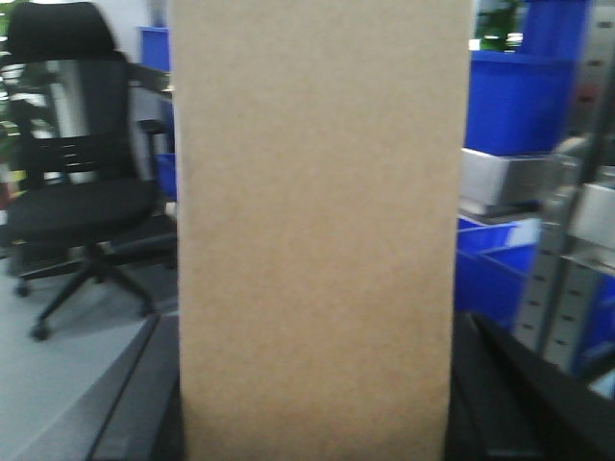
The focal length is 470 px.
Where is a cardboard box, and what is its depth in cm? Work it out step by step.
Pixel: (317, 221)
Edges: (179, 230), (455, 230)
Size in pixels = 455 - 179 = 276 px
True size ≈ 4.5 cm
Distance = focal length × true size / size in pixels = 470 × 4.5 / 276 = 7.7 cm
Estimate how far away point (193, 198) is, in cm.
7.6
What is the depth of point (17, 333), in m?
1.732
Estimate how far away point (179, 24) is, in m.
0.074
